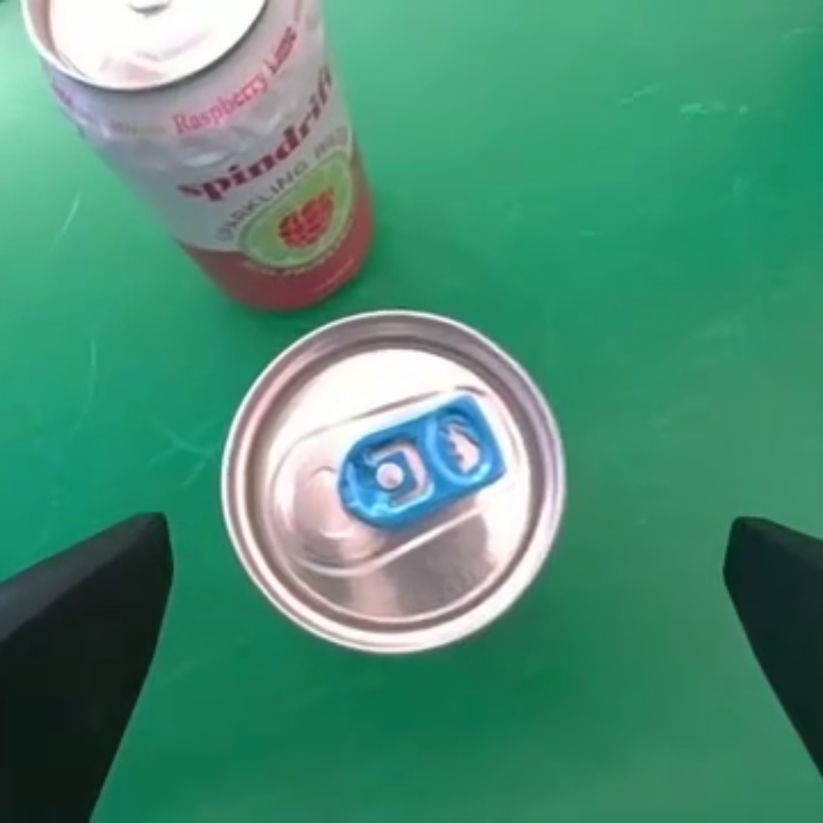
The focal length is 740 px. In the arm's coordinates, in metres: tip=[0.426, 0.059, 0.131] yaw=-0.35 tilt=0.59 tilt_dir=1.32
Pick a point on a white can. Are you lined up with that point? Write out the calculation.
White can: at (190, 78)
Spot straight below the gripper: (451, 549)
Offset right in the picture ≈ -0.050 m
Offset up in the picture ≈ 0.096 m
Picture right, in the arm's axes = (cos(yaw), sin(yaw)) = (cos(-0.35), sin(-0.35)) = (0.939, -0.343)
Picture up, in the arm's axes = (-sin(yaw), cos(yaw)) = (0.343, 0.939)
Move = offset right * picture right + offset up * picture up = -0.050 * (0.939, -0.343) + 0.096 * (0.343, 0.939) = (-0.014, 0.107) m
Target = tip + move = (0.426, 0.059) + (-0.014, 0.107) = (0.412, 0.166) m
Distance to move = sqrt((-0.014)^2 + 0.107^2) = 0.108 m
Lined up (within 0.02 m)? 0.108 >= 0.02, so no
